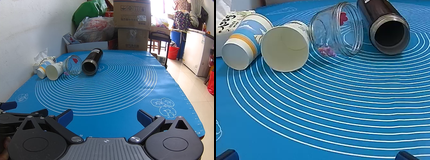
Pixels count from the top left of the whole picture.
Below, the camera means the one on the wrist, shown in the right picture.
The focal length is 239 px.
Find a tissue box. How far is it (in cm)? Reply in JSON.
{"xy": [216, 31], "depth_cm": 38.5}
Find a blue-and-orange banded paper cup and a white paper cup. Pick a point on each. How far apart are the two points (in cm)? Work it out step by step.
Blue-and-orange banded paper cup: pixel (245, 41), depth ≈ 33.7 cm
White paper cup: pixel (286, 46), depth ≈ 31.8 cm
Offset in the image plane ≈ 6.7 cm
Depth offset = 33.7 - 31.8 = 1.9 cm
Distance = sqrt(offset in the image plane^2 + depth offset^2) = sqrt(6.7^2 + 1.9^2) = 7.0 cm
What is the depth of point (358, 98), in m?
0.27
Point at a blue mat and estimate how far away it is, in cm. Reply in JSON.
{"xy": [350, 130], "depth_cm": 22.8}
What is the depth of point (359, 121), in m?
0.24
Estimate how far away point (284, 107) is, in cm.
27.0
